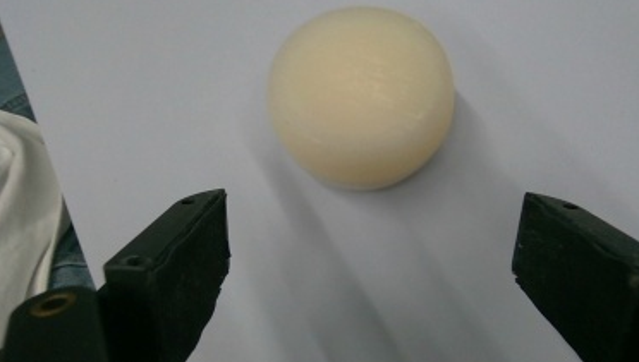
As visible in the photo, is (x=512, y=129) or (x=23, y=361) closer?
(x=23, y=361)

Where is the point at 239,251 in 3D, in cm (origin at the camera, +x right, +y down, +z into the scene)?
(-3.0, 2.6, 14.1)

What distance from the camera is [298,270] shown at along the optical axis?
0.444 feet

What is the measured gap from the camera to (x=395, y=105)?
0.120 m

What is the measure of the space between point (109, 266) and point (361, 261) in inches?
3.45

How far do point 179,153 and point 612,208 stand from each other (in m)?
0.167

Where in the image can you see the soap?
(361, 96)

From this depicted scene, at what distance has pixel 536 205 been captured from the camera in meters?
0.081

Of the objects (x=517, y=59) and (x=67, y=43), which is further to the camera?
(x=67, y=43)

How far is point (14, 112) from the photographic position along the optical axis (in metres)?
0.300

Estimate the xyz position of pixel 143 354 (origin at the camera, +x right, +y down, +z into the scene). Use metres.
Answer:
(-0.030, 0.030, 0.064)

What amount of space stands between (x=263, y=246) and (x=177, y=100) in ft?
0.261

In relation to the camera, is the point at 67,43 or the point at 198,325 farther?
the point at 67,43

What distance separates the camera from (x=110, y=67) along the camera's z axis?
0.182 metres

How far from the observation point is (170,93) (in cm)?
17.1

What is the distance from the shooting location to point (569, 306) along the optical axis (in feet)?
0.237

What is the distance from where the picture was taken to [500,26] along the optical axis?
160 mm
